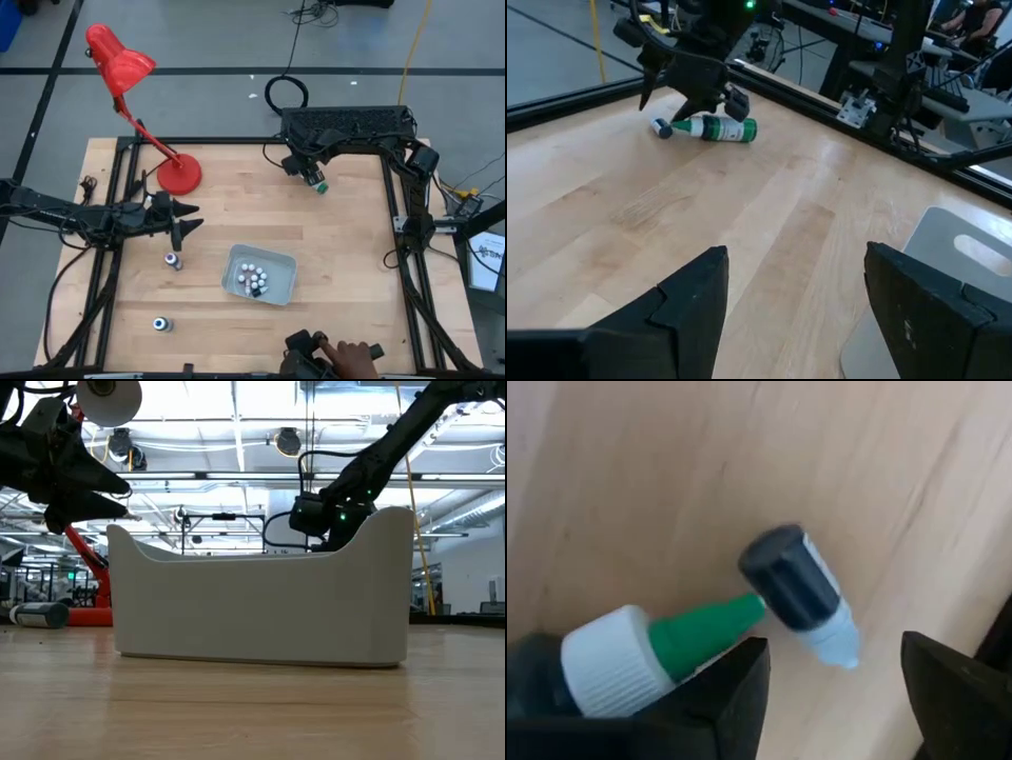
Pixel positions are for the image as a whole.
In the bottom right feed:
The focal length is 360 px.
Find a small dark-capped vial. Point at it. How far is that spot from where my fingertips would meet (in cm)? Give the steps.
Where the fingertips would meet: pixel (836, 646), depth ≈ 10.9 cm
Small dark-capped vial: pixel (795, 593), depth ≈ 8.1 cm
Forward = object depth − fingertip depth = 8.1 − 10.9 = -2.8 cm
Right of the fingertips ≈ -1.2 cm
Down from the fingertips ≈ -1.7 cm
Straight-line distance = √(forward² + right² + down²) = √((-2.8)² + (-1.2)² + (-1.7)²) = 3.5 cm
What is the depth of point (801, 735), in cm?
12.3
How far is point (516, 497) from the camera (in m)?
0.07
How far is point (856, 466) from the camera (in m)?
0.10
